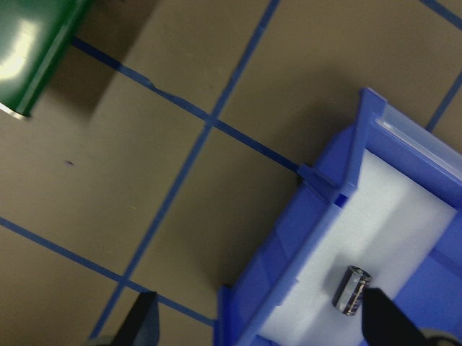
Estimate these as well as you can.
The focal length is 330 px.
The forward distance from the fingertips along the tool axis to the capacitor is 24 centimeters.
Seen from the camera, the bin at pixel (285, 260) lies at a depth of 31 centimeters.
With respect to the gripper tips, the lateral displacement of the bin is 4 centimeters right.
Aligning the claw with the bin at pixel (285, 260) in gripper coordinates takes 4 centimeters right and 4 centimeters down.
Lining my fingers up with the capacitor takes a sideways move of 13 centimeters right.
